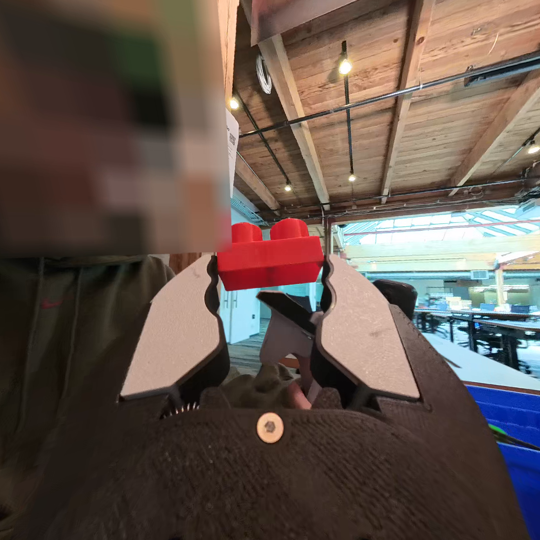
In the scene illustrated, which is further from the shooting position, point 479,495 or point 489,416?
point 489,416

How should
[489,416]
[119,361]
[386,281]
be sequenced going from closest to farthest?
[119,361] < [386,281] < [489,416]

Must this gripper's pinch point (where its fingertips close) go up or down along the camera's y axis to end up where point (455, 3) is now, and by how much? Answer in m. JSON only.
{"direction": "up", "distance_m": 2.222}

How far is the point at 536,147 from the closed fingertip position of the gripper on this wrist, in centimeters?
527.2

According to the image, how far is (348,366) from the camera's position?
67 mm

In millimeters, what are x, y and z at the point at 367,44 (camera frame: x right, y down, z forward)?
(956, -2207, 2216)

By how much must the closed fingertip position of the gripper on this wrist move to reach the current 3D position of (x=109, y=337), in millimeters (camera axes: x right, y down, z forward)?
(-246, 111, 202)

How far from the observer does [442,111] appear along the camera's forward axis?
2.951 meters

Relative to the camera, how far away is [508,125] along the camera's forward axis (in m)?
2.777

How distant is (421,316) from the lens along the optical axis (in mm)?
4998

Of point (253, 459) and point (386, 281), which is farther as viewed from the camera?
point (386, 281)

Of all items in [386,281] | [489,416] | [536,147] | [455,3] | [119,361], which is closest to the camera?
[119,361]

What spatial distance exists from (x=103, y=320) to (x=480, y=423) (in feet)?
1.376

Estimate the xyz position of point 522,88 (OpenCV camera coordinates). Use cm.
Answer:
(281.9, -202.4, 253.0)

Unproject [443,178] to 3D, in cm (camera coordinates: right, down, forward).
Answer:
(342.3, -181.0, 447.9)

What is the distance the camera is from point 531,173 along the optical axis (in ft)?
13.275

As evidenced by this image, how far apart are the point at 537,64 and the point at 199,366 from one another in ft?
11.309

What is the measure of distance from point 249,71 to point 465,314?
4.761m

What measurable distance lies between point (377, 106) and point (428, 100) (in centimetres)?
58.0

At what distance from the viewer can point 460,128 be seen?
10.587 feet

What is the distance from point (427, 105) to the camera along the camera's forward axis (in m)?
2.874

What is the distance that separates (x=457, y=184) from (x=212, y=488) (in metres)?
5.645

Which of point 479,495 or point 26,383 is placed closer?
point 479,495

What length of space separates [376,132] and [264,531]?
13.858 ft

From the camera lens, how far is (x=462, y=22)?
201.3 cm

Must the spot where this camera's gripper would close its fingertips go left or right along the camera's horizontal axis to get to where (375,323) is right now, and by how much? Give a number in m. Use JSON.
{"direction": "right", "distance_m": 0.038}

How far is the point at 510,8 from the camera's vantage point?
1911 mm
